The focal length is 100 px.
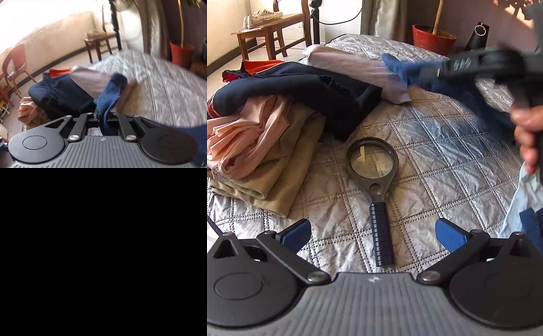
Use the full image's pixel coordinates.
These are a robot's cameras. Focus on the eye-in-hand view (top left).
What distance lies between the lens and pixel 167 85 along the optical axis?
0.247 m

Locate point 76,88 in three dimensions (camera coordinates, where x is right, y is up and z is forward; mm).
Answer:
(-74, -5, 265)

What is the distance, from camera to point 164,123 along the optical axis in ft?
0.565

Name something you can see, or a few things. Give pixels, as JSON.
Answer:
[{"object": "blue sleeve", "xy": [110, 92]}]

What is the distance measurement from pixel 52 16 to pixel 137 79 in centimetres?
238.1

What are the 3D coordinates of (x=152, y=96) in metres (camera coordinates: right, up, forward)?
(0.133, -0.026, 0.238)

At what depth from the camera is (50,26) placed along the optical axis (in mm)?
1638

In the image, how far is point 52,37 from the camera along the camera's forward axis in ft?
5.816

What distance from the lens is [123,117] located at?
8.4cm

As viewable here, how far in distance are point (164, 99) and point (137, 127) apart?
0.200 meters

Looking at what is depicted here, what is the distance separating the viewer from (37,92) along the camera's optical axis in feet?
0.804

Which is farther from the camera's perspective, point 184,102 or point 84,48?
point 84,48

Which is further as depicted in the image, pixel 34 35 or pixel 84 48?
pixel 84 48

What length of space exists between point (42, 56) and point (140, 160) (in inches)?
95.49

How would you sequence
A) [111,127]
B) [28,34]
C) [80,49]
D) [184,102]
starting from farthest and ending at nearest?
1. [80,49]
2. [28,34]
3. [184,102]
4. [111,127]

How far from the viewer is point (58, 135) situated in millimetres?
56

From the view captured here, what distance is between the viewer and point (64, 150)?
0.045m

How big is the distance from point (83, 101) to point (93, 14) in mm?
2319
